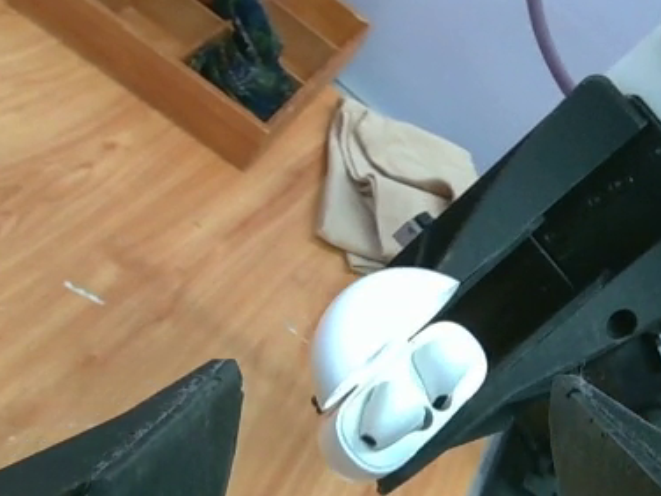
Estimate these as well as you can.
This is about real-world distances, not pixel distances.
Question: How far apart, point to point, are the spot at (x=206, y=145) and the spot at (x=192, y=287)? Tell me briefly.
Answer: Roughly 5.7 inches in a straight line.

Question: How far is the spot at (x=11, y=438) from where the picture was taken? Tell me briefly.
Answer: About 14.7 inches from the camera.

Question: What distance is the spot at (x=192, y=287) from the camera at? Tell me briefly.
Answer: It's 19.3 inches away.

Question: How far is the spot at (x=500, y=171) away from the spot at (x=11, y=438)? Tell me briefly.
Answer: Roughly 12.0 inches.

